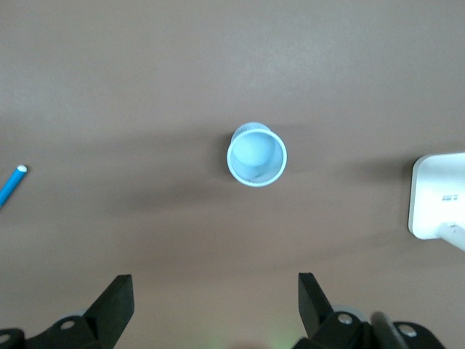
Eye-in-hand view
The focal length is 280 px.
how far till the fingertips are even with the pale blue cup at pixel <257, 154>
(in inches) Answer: Approximately 14.1 inches.
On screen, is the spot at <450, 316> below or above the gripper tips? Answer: Below.
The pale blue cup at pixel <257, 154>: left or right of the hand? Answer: Right.
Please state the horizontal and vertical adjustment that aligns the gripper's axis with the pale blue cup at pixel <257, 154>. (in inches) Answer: Right 2.2 inches / up 2.3 inches.
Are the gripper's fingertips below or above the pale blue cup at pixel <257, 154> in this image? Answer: Below.
